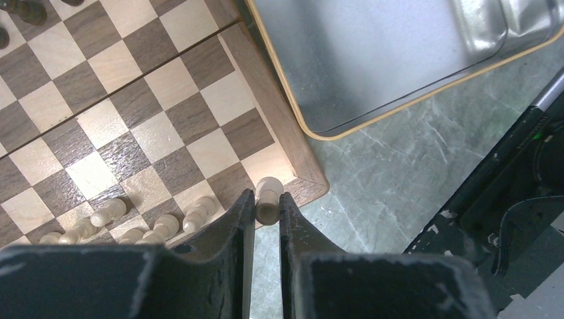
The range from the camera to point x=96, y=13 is 0.200 m.
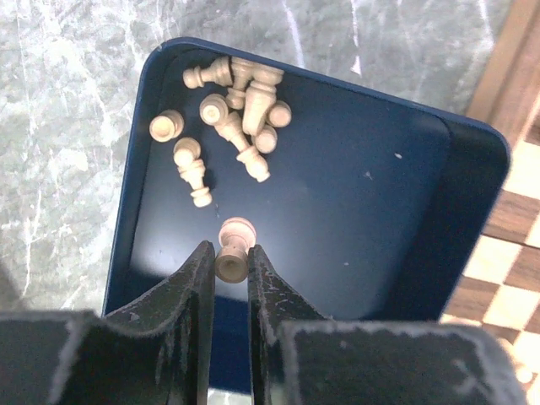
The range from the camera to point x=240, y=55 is 0.160 m.
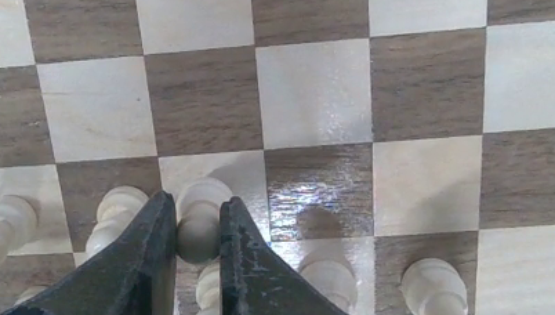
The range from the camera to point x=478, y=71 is 0.165 m.
